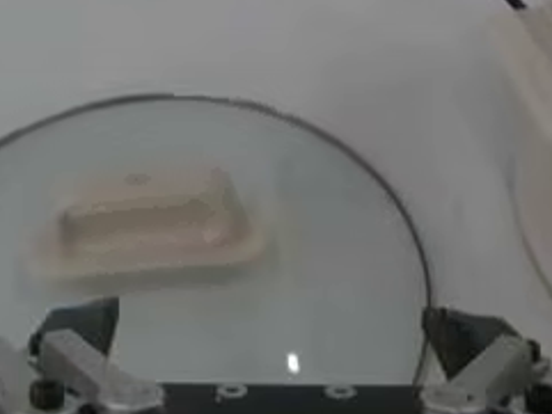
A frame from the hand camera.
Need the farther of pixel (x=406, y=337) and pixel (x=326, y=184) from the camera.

pixel (x=326, y=184)

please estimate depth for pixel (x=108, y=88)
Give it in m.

around 0.484 metres

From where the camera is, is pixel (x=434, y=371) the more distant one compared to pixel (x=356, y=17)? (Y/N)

N

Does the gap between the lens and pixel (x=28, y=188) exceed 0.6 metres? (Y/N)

N

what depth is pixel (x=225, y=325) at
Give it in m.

around 0.363 metres

